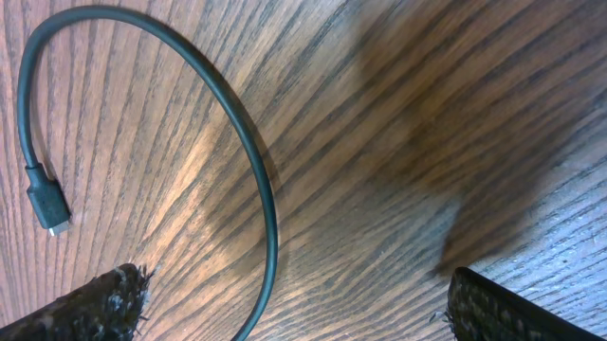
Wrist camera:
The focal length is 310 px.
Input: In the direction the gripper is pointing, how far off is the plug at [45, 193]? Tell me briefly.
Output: Approx. 0.060 m.
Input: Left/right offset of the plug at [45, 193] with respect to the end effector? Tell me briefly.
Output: That's 0.127 m to the left.
